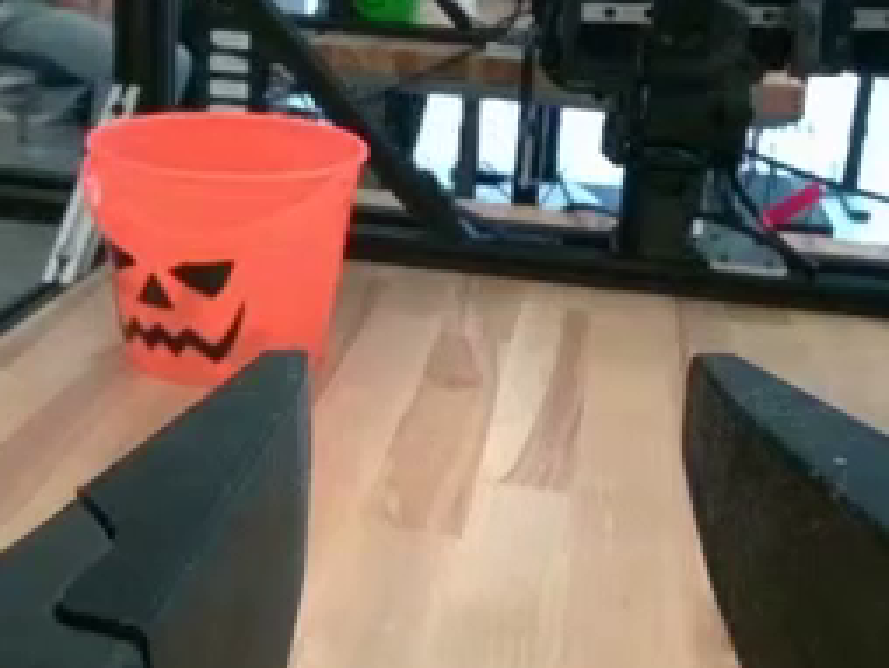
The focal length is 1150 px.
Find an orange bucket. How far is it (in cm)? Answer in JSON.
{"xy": [222, 190], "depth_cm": 54.0}
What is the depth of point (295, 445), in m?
0.095
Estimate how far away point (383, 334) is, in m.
0.653
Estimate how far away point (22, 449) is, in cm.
49.6
